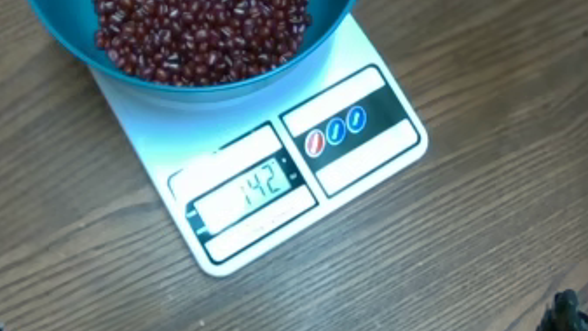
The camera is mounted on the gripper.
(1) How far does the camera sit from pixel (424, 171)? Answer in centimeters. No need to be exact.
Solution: 35 centimeters
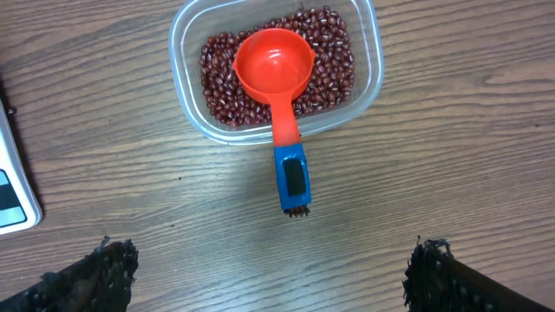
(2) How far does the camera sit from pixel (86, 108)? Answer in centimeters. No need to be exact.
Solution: 28 centimeters
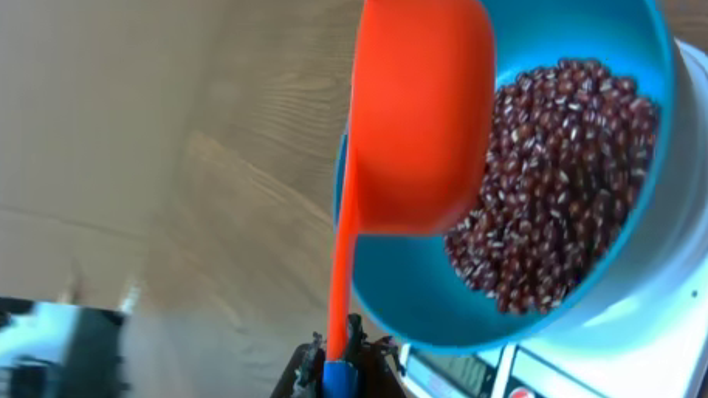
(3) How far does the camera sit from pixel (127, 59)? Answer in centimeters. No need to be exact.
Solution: 80 centimeters
